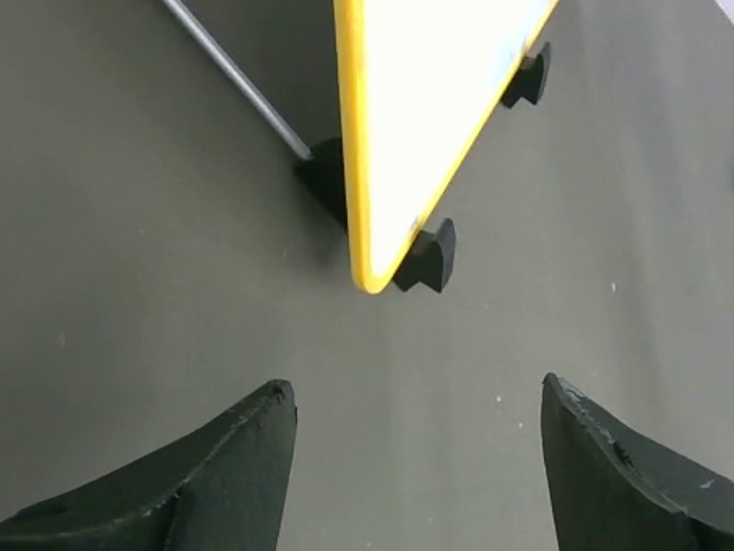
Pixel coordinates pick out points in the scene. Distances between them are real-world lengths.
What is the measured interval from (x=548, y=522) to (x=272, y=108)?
23.8cm

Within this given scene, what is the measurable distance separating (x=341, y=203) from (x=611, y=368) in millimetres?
234

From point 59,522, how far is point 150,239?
0.14 metres

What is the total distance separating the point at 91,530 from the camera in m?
0.07

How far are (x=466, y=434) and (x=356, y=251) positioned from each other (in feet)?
0.40

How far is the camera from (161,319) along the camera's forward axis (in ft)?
0.65

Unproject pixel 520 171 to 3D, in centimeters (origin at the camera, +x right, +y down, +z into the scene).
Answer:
(8.8, -5.9, 36.0)

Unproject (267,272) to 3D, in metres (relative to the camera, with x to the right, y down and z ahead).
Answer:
(-0.035, -0.001, 0.229)

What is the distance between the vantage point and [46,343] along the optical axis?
17.5cm

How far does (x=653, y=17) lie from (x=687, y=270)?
0.787 ft

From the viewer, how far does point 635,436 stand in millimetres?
103

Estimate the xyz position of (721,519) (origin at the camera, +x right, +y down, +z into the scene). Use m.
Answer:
(0.040, 0.028, 0.068)

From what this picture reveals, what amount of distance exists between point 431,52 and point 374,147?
4.4 centimetres

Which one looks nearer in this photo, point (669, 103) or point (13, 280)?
point (13, 280)

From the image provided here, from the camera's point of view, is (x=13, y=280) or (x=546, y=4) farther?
(x=546, y=4)

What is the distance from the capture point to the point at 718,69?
2.276 feet

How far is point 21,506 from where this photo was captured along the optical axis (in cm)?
16.3

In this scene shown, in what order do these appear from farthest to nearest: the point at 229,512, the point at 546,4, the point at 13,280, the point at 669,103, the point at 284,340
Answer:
1. the point at 669,103
2. the point at 546,4
3. the point at 284,340
4. the point at 13,280
5. the point at 229,512

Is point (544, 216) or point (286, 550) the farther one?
point (544, 216)

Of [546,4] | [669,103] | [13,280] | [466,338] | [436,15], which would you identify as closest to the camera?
[13,280]

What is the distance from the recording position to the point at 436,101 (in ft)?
0.72

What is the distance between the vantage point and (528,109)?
37.9cm

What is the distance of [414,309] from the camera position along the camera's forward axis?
0.28 metres
